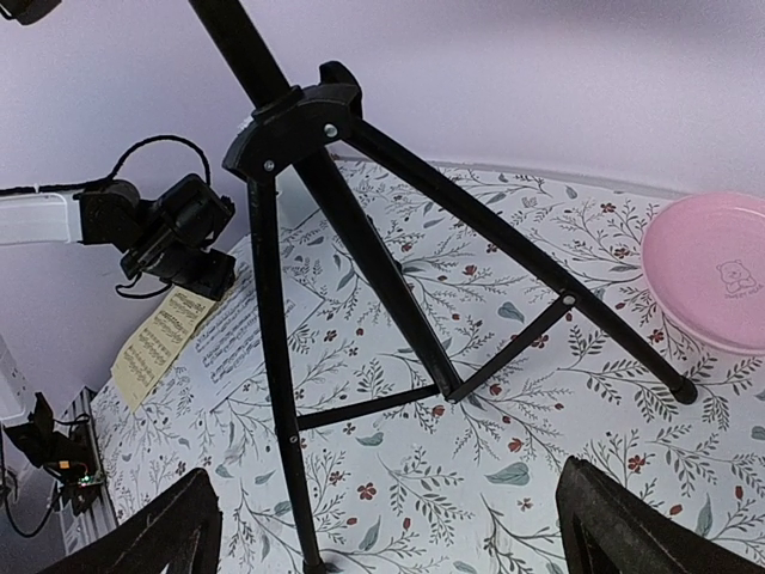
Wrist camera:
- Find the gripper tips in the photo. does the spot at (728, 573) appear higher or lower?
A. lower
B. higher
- A.
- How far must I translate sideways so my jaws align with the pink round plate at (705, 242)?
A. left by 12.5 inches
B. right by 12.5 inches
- B.
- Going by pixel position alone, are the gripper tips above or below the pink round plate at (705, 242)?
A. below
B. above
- A.
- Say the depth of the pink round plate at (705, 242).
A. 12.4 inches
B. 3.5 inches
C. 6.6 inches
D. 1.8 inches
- A.
